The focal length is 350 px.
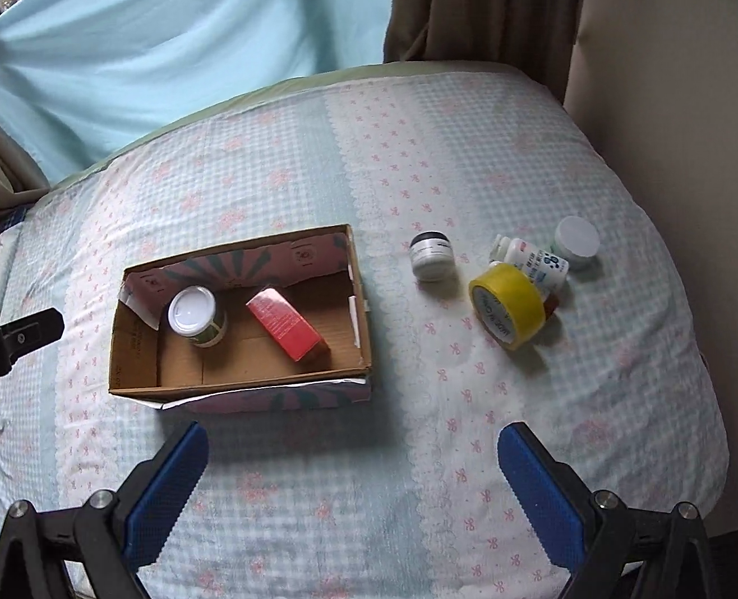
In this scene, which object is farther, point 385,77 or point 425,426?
point 385,77

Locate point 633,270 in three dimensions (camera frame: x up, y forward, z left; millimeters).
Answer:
(55, 419, -414)

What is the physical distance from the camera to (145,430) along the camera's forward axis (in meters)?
0.383

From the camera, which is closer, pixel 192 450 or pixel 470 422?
pixel 192 450

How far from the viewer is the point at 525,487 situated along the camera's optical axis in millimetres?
87

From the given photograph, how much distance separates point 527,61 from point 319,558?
3.752ft

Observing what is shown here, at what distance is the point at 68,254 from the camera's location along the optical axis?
21.40 inches

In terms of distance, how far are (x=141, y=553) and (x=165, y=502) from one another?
2.0 cm

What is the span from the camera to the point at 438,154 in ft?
1.767

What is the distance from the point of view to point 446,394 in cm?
38.3

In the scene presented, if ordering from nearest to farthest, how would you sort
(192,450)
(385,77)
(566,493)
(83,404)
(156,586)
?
(566,493) → (192,450) → (156,586) → (83,404) → (385,77)

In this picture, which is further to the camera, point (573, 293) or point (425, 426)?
point (573, 293)

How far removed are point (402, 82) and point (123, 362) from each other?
28.53 inches

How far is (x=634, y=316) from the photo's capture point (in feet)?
1.281

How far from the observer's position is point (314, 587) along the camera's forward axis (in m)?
0.286

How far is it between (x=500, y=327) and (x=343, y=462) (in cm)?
24.0

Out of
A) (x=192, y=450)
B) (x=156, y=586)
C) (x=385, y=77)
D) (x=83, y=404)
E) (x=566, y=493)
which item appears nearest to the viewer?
(x=566, y=493)

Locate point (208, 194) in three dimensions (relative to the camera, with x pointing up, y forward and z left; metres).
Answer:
(0.194, 0.549, 0.283)

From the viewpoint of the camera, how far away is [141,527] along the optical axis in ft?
0.187

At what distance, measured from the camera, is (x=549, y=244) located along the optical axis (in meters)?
0.453

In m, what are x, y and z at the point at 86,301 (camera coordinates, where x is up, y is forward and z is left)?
(0.009, 0.486, 0.529)

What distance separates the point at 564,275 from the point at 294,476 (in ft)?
1.351

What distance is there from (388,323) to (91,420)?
49.4cm
